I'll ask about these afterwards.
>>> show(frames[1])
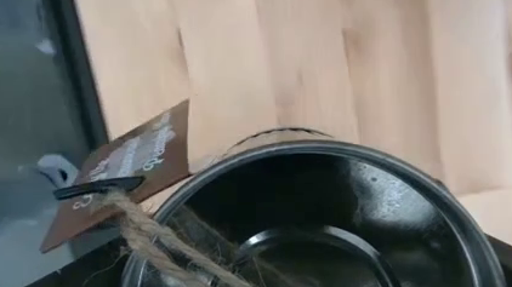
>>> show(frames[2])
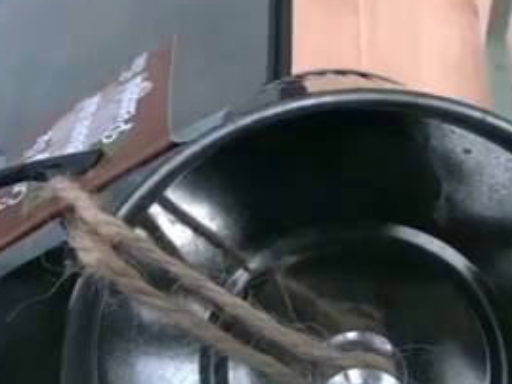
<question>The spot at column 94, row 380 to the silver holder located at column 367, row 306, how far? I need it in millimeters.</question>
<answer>Approx. 37 mm</answer>
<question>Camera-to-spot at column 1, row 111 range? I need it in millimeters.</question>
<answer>Approx. 1685 mm</answer>
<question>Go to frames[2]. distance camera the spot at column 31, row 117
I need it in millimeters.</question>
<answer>Approx. 1649 mm</answer>
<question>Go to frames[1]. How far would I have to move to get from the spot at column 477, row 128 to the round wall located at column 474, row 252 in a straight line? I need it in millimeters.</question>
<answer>Approx. 183 mm</answer>
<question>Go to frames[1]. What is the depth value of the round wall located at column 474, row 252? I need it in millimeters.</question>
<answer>Approx. 76 mm</answer>
